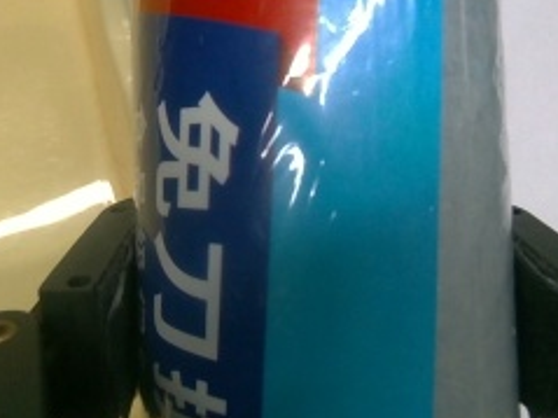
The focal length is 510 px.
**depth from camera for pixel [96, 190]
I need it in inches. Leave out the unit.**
11.5

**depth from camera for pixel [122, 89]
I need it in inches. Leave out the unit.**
11.6

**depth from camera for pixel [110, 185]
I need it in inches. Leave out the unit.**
11.6

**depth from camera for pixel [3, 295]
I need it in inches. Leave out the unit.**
10.7

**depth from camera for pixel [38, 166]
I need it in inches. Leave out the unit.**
11.2

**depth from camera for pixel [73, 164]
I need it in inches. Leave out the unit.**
11.4

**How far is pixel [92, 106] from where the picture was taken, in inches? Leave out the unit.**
11.6

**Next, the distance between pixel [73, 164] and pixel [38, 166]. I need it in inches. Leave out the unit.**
0.8

